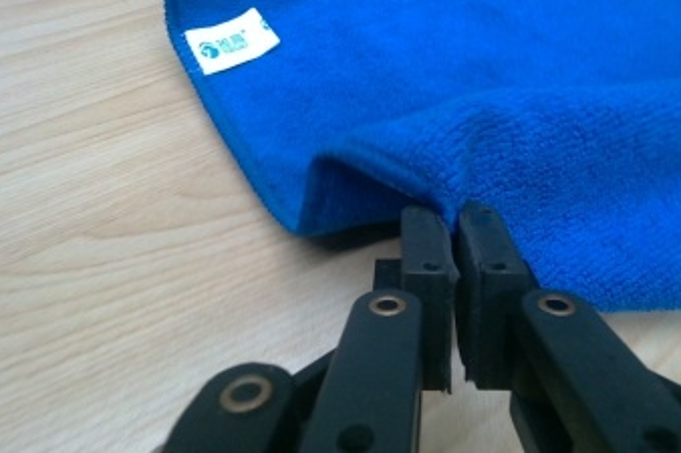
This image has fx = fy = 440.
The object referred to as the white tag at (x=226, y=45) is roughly 3.4 cm long.
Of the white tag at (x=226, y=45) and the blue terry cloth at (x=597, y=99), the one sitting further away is the white tag.
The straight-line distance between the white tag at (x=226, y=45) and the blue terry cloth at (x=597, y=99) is 14.5 cm.
